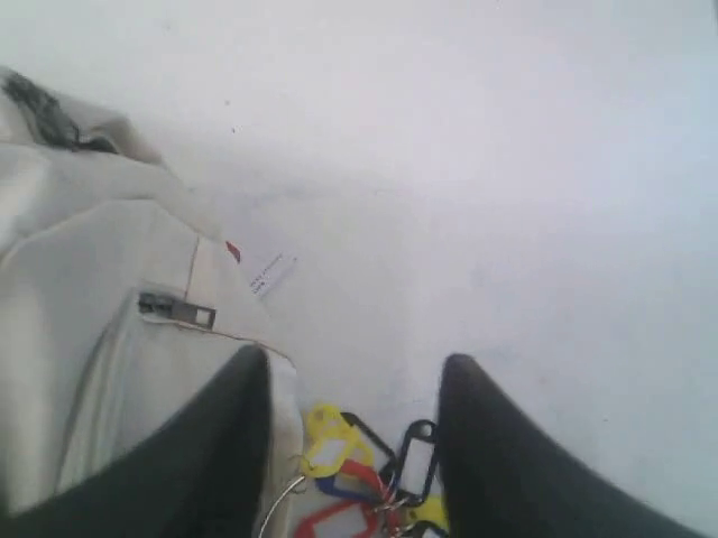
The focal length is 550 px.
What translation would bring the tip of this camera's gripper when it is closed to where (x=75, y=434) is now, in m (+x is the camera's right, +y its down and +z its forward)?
(-0.079, 0.021, 0.038)

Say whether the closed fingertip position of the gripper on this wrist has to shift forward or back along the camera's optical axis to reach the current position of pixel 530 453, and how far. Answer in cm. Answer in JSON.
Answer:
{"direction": "back", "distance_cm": 4.0}

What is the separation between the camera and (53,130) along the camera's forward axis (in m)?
0.208

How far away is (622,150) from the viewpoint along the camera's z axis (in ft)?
1.370

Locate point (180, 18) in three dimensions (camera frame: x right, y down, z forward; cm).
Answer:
(-13.3, -17.1, 41.8)

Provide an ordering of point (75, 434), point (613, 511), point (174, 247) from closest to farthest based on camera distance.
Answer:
point (613, 511) < point (75, 434) < point (174, 247)

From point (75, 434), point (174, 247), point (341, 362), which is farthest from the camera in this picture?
point (341, 362)

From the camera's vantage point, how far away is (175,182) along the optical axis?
276 millimetres

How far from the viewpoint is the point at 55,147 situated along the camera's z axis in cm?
20.1

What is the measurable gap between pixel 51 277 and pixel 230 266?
0.153 meters

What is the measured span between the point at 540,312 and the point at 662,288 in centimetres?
9.0

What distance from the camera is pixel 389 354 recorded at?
35.3 cm

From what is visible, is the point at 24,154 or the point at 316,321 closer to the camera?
the point at 24,154

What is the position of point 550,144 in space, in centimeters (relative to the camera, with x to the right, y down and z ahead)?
(14.3, -7.6, 41.4)

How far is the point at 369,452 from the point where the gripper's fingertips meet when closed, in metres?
0.229

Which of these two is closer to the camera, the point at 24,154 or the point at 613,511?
the point at 613,511

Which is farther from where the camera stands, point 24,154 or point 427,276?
point 427,276

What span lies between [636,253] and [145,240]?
1.091 ft

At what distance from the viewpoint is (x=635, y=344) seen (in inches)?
14.58

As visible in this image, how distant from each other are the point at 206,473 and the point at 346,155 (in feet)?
1.108

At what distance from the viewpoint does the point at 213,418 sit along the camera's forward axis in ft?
0.280

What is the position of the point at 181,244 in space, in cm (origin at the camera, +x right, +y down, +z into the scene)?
(-8.8, -0.1, 27.8)

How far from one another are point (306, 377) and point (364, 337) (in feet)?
0.143

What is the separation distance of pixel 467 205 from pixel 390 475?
0.186 m

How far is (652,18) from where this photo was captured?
46.1 cm

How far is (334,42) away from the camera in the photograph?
42.4cm

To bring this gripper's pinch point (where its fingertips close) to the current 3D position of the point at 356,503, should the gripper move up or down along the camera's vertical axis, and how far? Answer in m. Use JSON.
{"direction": "down", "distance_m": 0.117}
